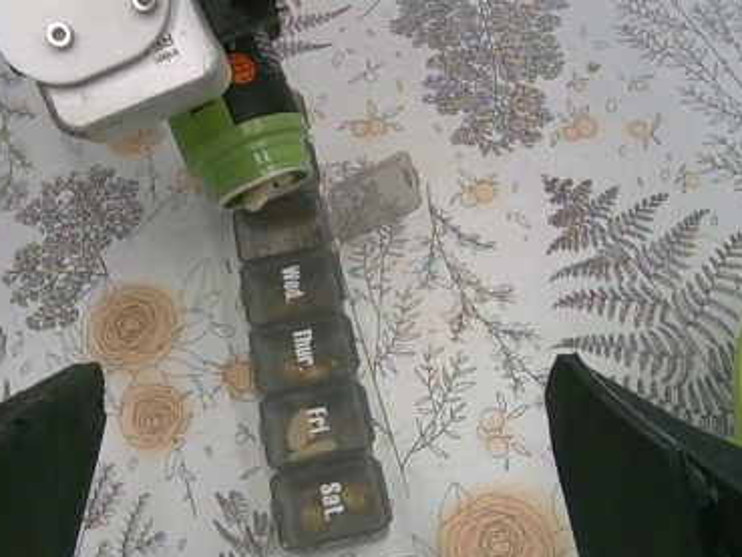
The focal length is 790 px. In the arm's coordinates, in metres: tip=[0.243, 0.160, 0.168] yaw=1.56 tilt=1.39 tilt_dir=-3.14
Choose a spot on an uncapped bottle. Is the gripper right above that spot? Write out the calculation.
Uncapped bottle: pixel (242, 153)
Going straight down, the gripper lands at: (354, 536)
Gap right in the picture ≈ -0.037 m
Gap up in the picture ≈ 0.124 m
Picture right, in the arm's axes = (cos(yaw), sin(yaw)) = (cos(1.56), sin(1.56)) = (0.011, 1.000)
Picture up, in the arm's axes = (-sin(yaw), cos(yaw)) = (-1.000, 0.011)
Move = gap right * picture right + gap up * picture up = -0.037 * (0.011, 1.000) + 0.124 * (-1.000, 0.011) = (-0.124, -0.036) m
Target = tip + move = (0.243, 0.160) + (-0.124, -0.036) = (0.119, 0.124) m
Length of the move = sqrt((-0.124)^2 + (-0.036)^2) = 0.129 m
Lined up (within 0.02 m)? 0.129 >= 0.02, so no
